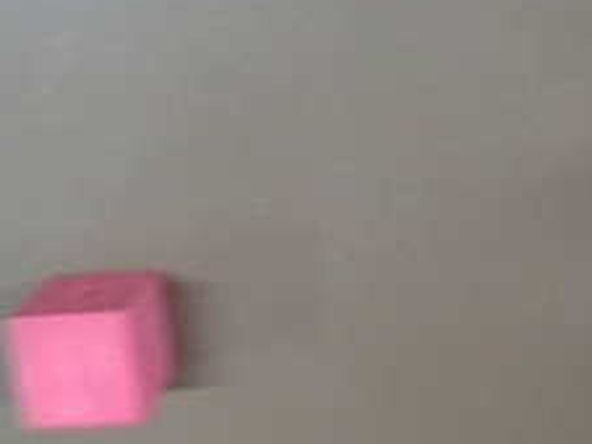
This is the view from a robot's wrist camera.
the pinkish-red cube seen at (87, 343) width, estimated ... 8.3 cm
